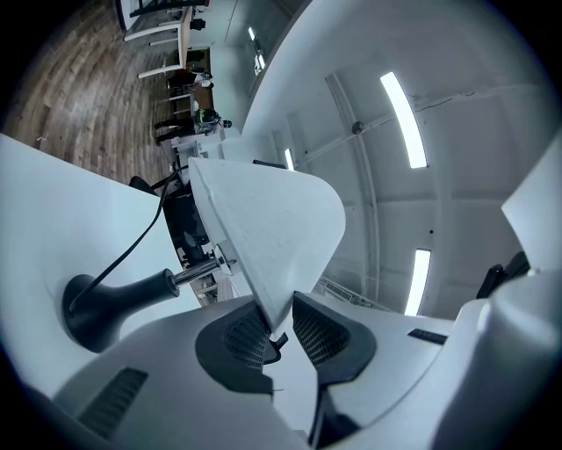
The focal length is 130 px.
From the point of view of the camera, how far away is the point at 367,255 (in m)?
2.48

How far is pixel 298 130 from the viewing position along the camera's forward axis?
315.9 centimetres

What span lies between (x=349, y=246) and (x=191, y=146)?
4.85 m

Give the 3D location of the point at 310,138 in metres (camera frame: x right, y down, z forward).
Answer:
(0.676, -2.206, 2.946)

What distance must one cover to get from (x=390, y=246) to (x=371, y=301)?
1.38 m

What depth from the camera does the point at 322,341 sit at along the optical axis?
0.219 feet

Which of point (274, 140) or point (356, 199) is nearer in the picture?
point (356, 199)

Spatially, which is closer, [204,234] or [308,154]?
[204,234]

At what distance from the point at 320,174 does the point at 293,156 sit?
929 mm

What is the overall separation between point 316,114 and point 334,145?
3.375ft

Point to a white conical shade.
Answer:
(272, 220)

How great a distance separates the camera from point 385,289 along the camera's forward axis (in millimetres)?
2279

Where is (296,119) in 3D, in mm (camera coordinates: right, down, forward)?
(356, -2931, 3079)

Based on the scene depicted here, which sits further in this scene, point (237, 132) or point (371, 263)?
point (237, 132)

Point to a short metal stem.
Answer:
[195, 274]

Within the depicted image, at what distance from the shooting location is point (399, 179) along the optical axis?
67.03 inches

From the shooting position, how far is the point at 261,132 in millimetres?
3654

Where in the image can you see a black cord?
[132,248]

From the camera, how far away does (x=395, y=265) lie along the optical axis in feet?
6.79

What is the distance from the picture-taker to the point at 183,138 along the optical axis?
2.70m
